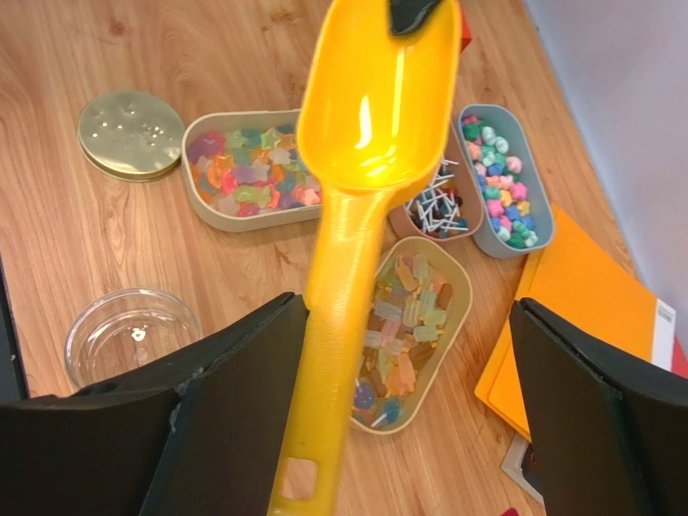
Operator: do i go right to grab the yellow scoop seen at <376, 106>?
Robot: no
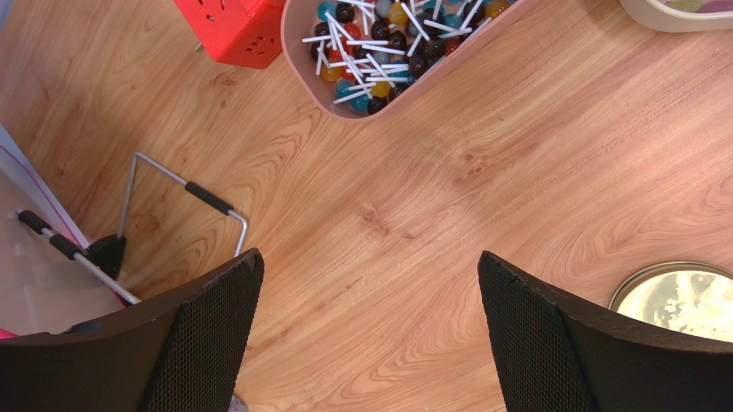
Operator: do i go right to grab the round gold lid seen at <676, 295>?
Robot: yes
